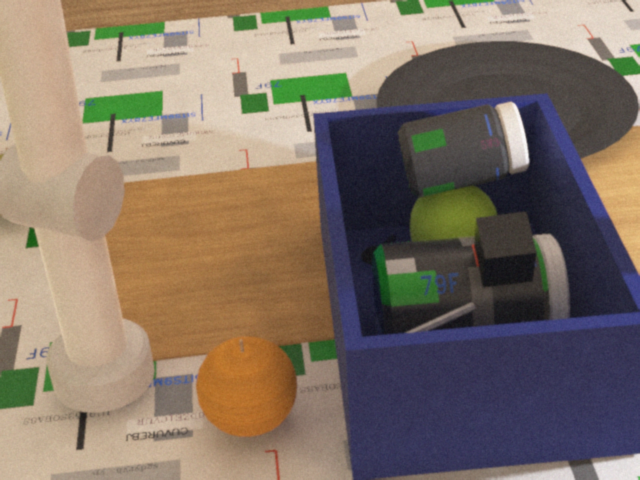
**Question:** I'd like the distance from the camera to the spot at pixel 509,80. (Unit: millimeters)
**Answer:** Roughly 1184 millimeters from the viewpoint.

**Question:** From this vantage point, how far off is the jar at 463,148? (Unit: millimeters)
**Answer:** The camera is 839 millimeters from the jar at 463,148.

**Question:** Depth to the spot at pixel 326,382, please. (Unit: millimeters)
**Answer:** Roughly 827 millimeters from the viewpoint.

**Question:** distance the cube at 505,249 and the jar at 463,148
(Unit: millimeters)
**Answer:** The distance is about 119 millimeters.

